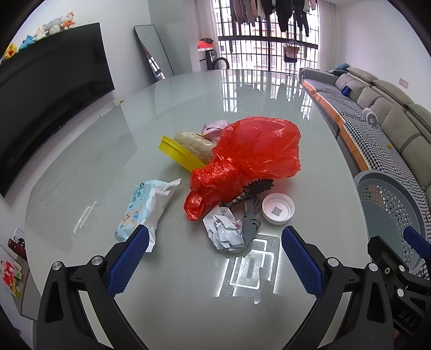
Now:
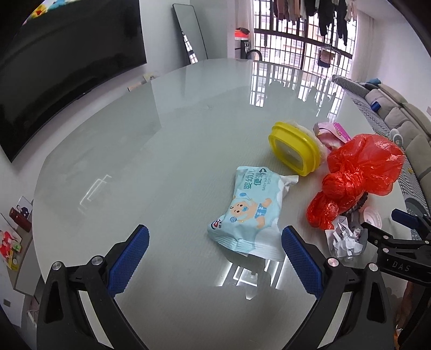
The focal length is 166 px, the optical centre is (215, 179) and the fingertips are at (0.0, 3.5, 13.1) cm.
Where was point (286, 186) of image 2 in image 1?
[166, 191]
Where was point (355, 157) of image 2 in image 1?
[224, 147]
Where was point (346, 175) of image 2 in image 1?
[205, 167]
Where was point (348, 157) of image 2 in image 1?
[216, 148]
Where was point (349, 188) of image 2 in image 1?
[206, 178]
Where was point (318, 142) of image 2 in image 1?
[202, 142]
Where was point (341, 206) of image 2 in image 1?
[204, 197]
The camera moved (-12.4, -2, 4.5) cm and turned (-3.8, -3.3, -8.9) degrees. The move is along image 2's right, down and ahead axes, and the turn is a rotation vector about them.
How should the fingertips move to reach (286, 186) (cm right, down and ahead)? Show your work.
Same point in image 1: (166, 191)
Lens distortion: small
Without the rotation = (166, 191) rotated by (3.8, 3.3, 8.9) degrees = (176, 173)
Disparity in x = 176 - 286 = -110 px
Pixels from centre = 176 - 215 = -39 px
Depth = (focal length * move right - pixels from centre * move ahead) / disparity = (166 * (-12.4) - (-39) * 4.5) / (-110) = (-2058.4 - (-175.5)) / (-110) = -1882.9 / (-110) = 17.1 cm
Right of the camera ≈ 7.8 cm
Down from the camera ≈ 0.8 cm
From the fingertips = (right, down, depth) - fingertips = (7.8, 0.8, 17.1) - (0.0, 3.5, 13.1) = (7.8, -2.7, 4.0) cm
Between the fingers? no
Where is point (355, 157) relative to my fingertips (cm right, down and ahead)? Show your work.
Same point in image 1: (224, 147)
Lens distortion: too large to triangulate
Estimated depth ≈ 12.2 cm
Right of the camera ≈ 14.2 cm
Down from the camera ≈ -2.3 cm
From the fingertips = (right, down, depth) - fingertips = (14.2, -2.3, 12.2) - (0.0, 3.5, 13.1) = (14.2, -5.8, -0.9) cm
Between the fingers? no
